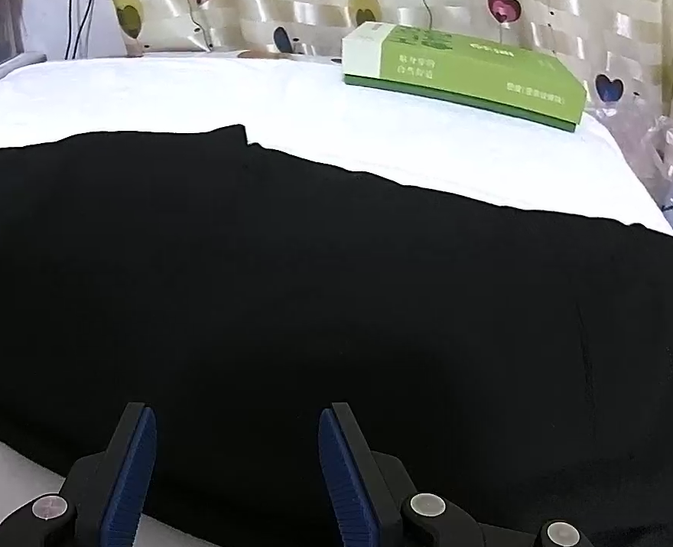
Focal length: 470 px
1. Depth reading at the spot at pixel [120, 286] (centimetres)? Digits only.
18.8
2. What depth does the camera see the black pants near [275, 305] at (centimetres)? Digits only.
18.5
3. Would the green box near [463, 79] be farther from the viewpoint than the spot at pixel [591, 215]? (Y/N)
Y
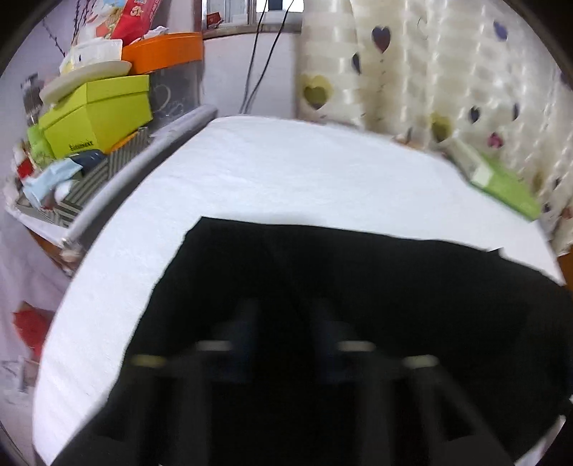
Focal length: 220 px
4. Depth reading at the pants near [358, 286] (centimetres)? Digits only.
13.2
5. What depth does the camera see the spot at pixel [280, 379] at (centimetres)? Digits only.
9.5
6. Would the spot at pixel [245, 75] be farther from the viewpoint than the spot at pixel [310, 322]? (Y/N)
Y
